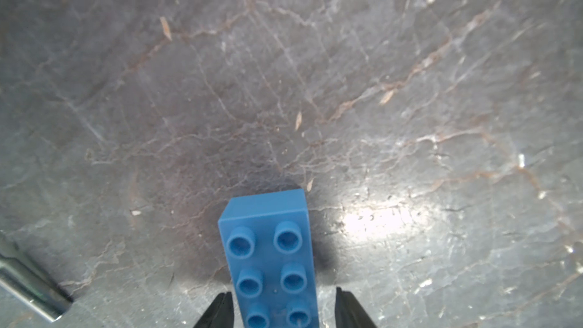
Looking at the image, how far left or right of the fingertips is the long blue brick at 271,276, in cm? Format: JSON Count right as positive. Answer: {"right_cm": -0.3}
